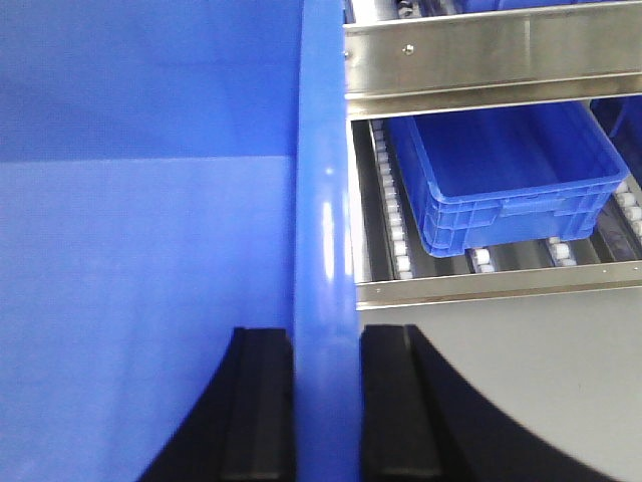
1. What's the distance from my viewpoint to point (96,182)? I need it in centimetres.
roughly 31.9 cm
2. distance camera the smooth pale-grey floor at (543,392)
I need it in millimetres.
roughly 984 mm
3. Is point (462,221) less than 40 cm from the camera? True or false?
false
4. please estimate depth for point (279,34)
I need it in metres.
roughly 0.260 m
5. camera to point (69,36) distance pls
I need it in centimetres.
roughly 25.5 cm
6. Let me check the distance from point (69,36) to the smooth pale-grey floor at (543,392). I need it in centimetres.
roughly 101.8 cm
